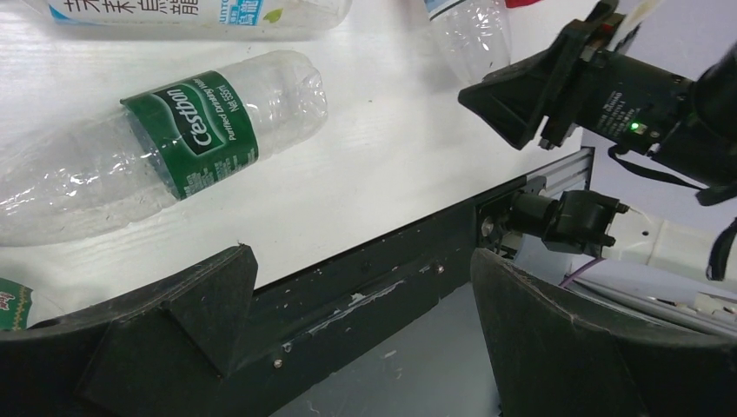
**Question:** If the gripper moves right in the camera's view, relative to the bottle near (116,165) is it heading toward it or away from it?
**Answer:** away from it

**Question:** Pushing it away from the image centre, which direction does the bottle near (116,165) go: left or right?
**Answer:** left

